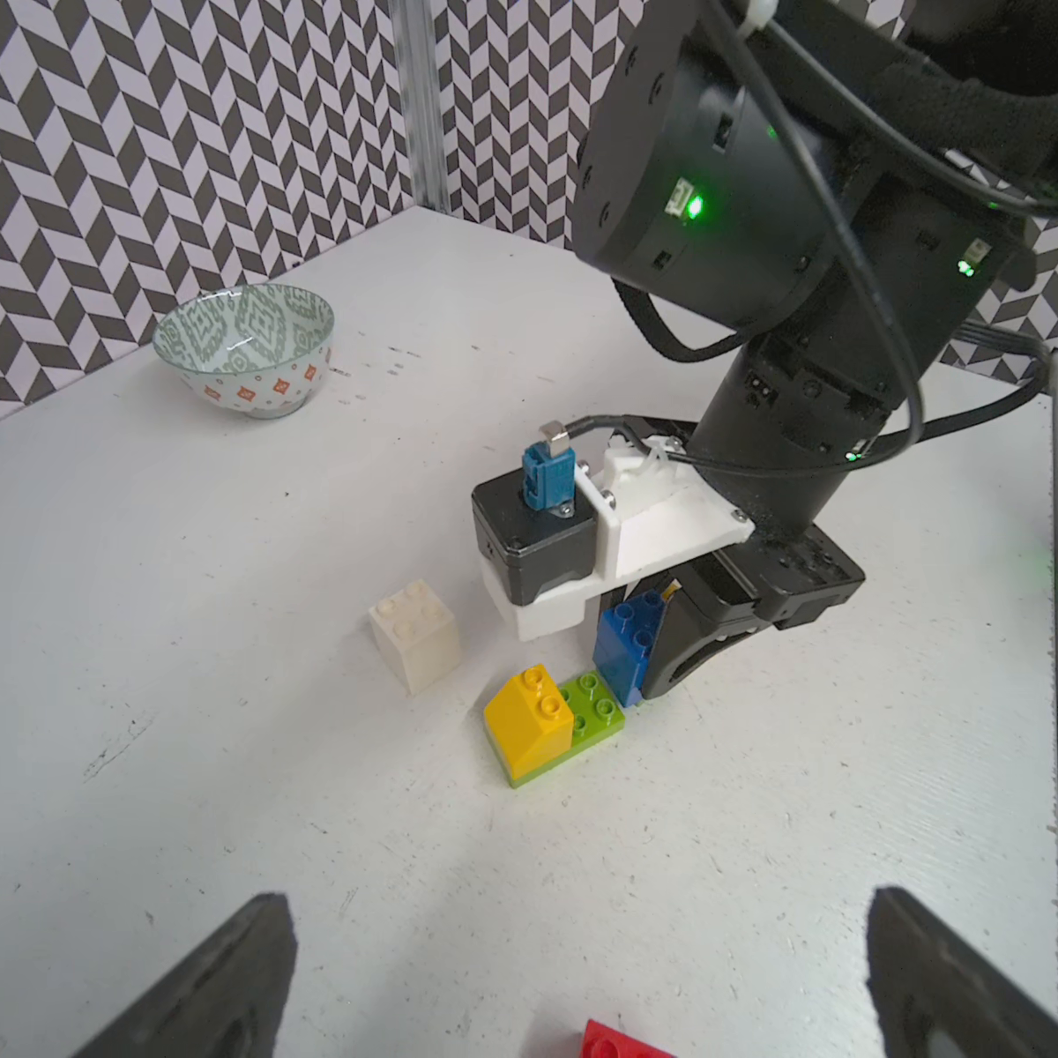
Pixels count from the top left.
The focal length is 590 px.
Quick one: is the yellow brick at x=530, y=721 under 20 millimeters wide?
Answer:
No
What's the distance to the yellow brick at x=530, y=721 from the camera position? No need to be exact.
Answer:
About 261 millimeters
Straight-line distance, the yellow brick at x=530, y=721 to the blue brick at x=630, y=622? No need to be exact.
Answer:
About 62 millimeters
